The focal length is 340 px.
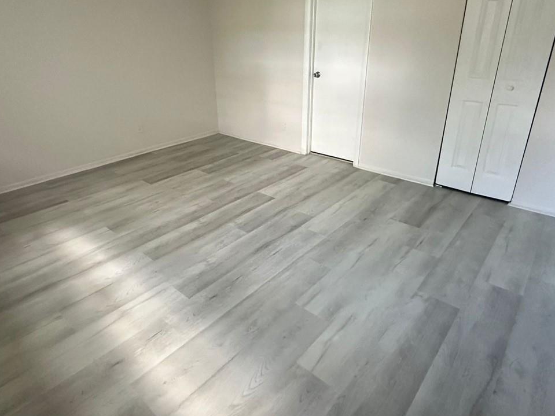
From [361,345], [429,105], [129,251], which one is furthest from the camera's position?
[429,105]

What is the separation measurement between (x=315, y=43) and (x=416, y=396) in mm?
3457

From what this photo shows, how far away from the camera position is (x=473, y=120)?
117 inches

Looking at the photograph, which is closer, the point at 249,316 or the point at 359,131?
the point at 249,316

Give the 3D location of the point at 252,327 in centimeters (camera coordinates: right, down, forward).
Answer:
(-14, 61, 185)

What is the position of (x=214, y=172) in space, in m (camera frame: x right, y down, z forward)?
(-0.71, -0.42, 3.74)

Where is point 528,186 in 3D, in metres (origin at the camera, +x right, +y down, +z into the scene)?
(2.10, -0.21, 2.92)

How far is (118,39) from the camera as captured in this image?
11.9ft

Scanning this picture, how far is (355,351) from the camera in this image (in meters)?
1.75

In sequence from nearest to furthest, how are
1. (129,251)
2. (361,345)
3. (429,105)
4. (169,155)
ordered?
1. (361,345)
2. (129,251)
3. (429,105)
4. (169,155)

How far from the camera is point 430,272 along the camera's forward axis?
2266mm

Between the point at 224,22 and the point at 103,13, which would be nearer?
the point at 103,13

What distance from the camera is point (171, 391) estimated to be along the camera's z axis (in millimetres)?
1541

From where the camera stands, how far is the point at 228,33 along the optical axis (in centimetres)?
438

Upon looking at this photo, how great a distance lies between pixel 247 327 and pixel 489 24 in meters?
2.93

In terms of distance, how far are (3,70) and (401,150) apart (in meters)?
3.96

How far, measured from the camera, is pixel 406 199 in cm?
316

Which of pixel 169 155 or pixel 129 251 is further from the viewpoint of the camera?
pixel 169 155

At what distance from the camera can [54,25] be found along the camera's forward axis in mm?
3116

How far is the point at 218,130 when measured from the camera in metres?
5.19

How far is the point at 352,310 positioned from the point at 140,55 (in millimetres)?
3739

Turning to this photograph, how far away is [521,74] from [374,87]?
122cm

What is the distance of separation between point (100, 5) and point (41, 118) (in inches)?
54.2
